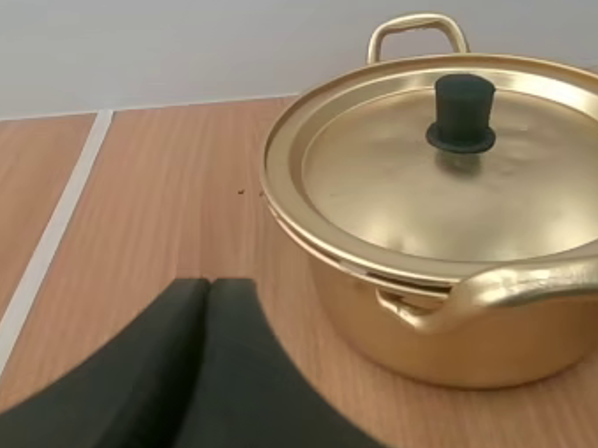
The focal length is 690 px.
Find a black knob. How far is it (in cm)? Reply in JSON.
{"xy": [463, 94], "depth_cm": 26.5}
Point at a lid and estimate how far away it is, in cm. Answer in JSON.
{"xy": [436, 168], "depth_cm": 26.2}
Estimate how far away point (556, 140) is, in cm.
27.9
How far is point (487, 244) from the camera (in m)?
0.232
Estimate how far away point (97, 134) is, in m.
0.470
